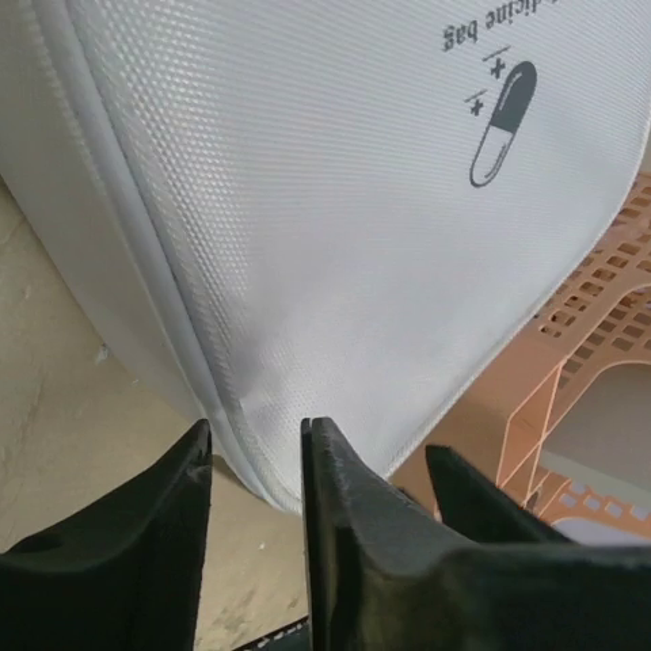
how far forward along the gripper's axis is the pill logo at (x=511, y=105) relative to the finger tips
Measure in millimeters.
The pill logo at (x=511, y=105): 95 mm.

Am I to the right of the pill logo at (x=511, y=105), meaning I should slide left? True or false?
False.

